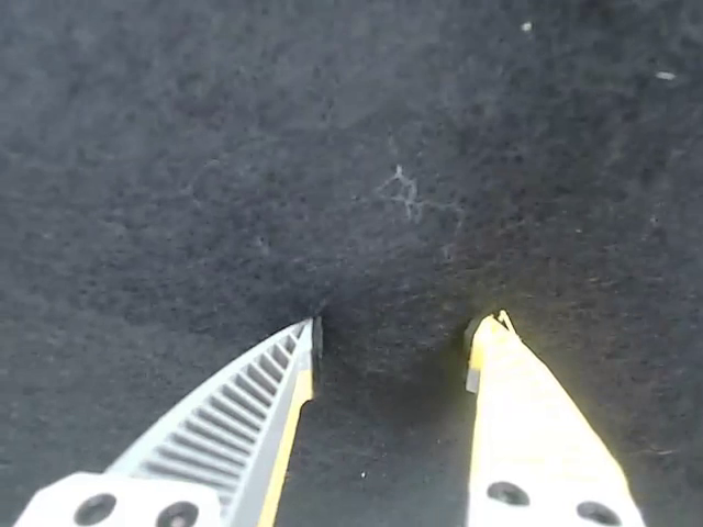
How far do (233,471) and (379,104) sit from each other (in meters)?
0.07

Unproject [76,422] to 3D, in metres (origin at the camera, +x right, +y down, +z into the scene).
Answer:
(-0.069, 0.043, 0.131)

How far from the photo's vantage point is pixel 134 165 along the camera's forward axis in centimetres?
9.2

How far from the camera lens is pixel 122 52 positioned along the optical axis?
81 millimetres

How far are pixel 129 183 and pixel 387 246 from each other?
2.03 inches

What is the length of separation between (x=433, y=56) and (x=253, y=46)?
0.03m

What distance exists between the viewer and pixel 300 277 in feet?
0.35

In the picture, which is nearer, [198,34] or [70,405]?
[198,34]

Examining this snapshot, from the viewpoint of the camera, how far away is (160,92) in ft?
0.28

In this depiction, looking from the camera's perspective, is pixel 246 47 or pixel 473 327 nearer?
pixel 246 47

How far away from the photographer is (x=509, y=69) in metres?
0.08

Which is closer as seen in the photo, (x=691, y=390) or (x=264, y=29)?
(x=264, y=29)

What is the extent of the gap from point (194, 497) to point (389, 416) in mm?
72

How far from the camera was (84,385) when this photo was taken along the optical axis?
0.406ft

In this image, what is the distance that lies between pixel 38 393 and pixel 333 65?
108 mm

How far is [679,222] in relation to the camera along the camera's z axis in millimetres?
102

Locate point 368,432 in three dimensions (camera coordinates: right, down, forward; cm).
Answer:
(0.8, 4.7, 13.6)

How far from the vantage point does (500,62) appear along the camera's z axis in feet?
0.27

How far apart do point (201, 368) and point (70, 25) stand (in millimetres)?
77

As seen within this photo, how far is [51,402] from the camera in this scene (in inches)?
5.03

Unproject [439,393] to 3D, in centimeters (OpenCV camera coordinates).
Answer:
(2.6, 3.5, 12.8)
